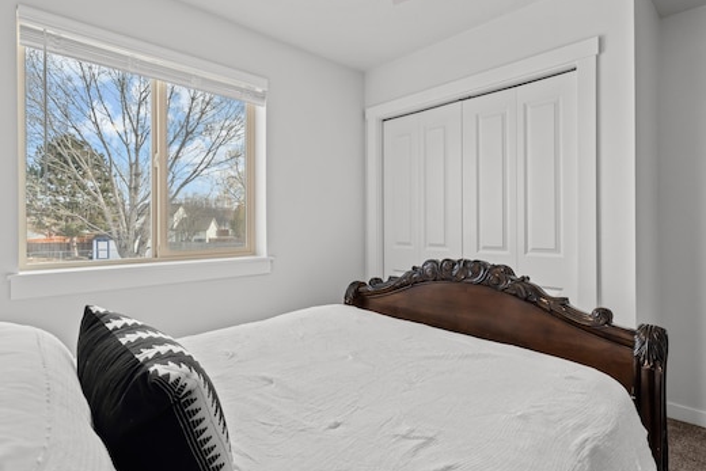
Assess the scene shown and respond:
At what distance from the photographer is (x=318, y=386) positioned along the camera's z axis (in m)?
1.32

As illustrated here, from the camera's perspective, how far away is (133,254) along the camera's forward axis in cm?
259

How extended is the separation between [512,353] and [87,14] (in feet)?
8.51

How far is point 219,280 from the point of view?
2768 mm

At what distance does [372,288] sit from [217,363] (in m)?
1.09

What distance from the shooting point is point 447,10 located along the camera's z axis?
2.55 metres

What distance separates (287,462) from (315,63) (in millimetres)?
2962

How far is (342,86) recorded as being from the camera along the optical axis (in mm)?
3437

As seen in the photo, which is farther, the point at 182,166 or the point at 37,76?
the point at 182,166

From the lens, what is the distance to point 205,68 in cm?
265

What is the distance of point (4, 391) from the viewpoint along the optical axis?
0.68 meters

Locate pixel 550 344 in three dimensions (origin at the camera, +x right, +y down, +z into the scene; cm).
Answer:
(79, 43, 165)

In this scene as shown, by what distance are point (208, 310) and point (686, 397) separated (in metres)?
3.01

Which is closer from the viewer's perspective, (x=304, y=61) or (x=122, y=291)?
(x=122, y=291)

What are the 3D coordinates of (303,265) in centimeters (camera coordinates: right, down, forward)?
(-36, 22, 320)

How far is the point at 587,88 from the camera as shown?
2.21 meters

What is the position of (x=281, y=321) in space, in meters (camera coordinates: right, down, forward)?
(-0.34, 0.42, 2.10)

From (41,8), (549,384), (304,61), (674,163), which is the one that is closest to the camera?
(549,384)

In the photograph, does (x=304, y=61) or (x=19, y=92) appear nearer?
(x=19, y=92)

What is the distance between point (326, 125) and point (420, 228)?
109cm

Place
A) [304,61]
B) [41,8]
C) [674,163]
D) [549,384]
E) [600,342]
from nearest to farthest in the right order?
[549,384], [600,342], [41,8], [674,163], [304,61]

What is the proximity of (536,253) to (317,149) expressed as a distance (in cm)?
176

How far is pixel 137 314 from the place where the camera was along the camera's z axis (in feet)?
8.02
